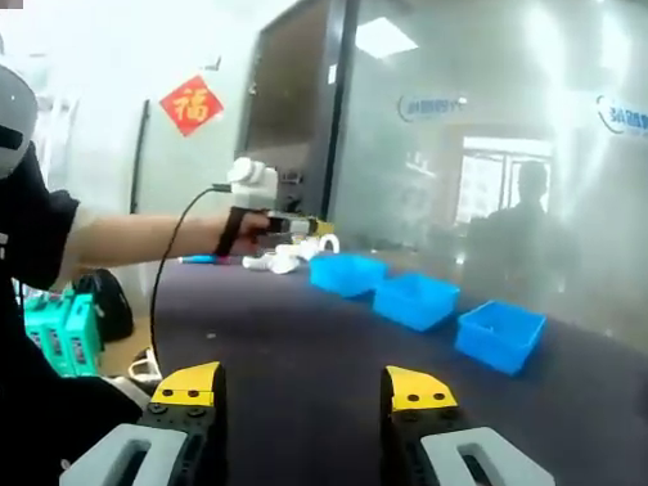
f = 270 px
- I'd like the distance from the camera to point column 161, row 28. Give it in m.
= 1.195
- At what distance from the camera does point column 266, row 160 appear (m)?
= 1.613
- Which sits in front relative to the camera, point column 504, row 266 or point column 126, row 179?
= point column 504, row 266
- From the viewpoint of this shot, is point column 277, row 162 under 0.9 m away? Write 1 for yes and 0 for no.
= 0
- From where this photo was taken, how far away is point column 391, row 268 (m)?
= 0.848
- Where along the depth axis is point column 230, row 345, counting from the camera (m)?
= 0.313
